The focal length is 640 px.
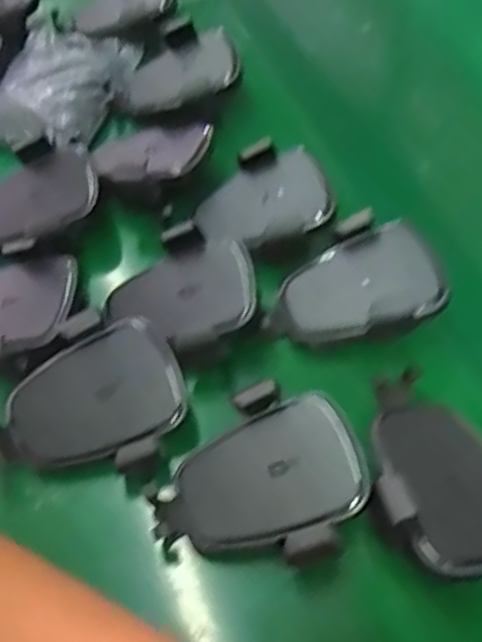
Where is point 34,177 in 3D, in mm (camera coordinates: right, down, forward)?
(-159, -110, 490)

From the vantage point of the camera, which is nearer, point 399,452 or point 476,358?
point 399,452

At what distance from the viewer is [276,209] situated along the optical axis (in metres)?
0.44

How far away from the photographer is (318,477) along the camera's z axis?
1.091ft

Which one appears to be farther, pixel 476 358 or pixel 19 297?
pixel 476 358

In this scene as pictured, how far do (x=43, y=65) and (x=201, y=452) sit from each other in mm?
409

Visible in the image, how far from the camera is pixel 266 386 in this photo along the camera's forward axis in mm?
348

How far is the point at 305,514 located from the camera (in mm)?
326

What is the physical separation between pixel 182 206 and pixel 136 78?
0.17 meters

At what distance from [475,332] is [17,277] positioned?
395 millimetres

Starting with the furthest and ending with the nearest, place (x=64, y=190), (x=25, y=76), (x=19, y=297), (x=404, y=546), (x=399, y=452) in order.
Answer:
(x=25, y=76)
(x=64, y=190)
(x=19, y=297)
(x=399, y=452)
(x=404, y=546)

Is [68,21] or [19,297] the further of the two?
[68,21]

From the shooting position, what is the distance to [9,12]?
0.60 metres

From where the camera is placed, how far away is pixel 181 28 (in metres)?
0.56

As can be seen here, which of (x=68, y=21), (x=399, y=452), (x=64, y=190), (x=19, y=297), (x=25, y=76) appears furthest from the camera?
(x=68, y=21)

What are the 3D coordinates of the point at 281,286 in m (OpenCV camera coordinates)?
(0.027, -0.023, 0.432)

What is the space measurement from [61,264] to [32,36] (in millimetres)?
314

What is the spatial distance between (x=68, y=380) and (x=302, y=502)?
0.16 meters

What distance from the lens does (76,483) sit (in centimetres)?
37.4

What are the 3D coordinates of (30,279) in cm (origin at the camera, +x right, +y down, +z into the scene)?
(-13.9, -2.7, 41.8)

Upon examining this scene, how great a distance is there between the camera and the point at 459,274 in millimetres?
571

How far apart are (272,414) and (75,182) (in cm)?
27.0

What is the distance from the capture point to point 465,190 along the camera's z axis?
0.55 meters
